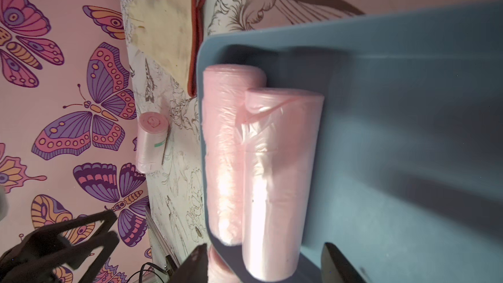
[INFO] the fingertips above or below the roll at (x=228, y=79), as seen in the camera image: below
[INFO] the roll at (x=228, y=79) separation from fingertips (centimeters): 10.2
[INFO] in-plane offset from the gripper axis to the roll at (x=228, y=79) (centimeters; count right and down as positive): [-2.6, -6.7]
